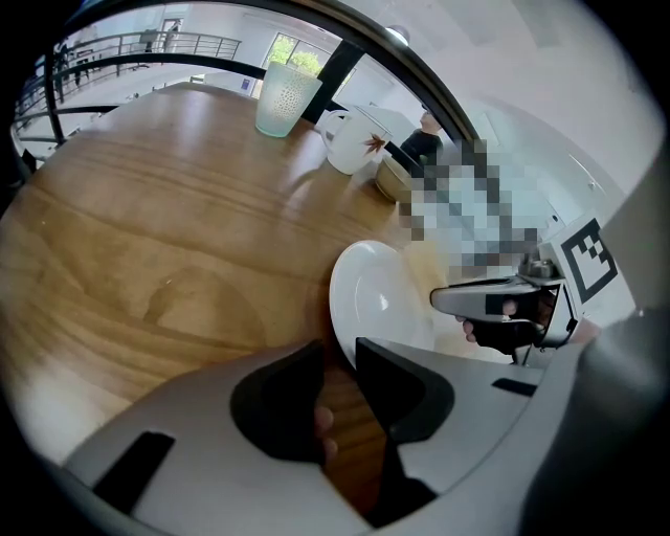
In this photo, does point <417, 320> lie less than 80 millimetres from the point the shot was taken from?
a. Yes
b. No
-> b. No
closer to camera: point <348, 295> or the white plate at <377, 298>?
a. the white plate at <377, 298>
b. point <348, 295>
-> b. point <348, 295>
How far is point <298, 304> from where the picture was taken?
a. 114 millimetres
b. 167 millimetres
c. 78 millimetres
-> a. 114 millimetres
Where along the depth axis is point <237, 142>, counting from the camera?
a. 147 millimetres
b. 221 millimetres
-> a. 147 millimetres
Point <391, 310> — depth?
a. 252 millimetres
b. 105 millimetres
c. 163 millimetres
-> c. 163 millimetres
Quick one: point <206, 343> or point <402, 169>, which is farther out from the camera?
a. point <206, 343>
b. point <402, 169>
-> b. point <402, 169>
